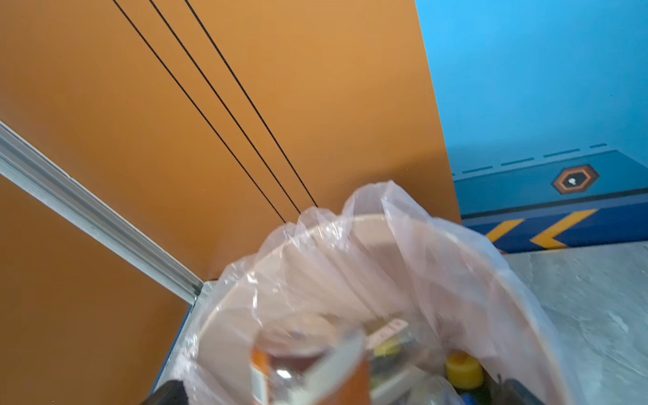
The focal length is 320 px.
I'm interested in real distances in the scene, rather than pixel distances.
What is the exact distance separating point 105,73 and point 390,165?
36.0 cm

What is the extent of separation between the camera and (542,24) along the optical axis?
0.268 m

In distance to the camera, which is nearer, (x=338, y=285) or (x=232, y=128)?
(x=338, y=285)

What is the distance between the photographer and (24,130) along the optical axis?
50.0 cm

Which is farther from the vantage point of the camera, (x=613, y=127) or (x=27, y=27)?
(x=27, y=27)

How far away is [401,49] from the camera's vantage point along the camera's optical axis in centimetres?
30.7

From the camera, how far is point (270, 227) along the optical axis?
0.557 m

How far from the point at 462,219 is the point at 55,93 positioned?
57.4 cm

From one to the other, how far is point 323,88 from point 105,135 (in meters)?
0.334

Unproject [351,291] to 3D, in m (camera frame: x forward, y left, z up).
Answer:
(0.265, -0.024, -0.072)

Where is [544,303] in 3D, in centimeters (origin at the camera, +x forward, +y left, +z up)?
(39.1, -28.9, -12.3)

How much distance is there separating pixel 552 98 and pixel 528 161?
7.6 cm

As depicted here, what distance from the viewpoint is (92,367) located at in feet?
1.894

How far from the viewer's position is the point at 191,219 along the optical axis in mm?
585

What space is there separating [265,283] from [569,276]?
1.321 ft

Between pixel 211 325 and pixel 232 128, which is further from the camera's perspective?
pixel 232 128

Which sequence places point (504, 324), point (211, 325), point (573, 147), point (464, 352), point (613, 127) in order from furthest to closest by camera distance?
point (573, 147)
point (613, 127)
point (464, 352)
point (211, 325)
point (504, 324)

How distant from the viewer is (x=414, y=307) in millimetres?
261

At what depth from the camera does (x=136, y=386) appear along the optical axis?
2.084ft

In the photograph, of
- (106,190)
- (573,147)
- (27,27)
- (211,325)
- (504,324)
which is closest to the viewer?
(504,324)

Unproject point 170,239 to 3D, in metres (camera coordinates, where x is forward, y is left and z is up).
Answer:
(0.651, 0.308, -0.071)

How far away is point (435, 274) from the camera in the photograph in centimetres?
19.4

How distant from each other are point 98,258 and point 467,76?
0.676 m
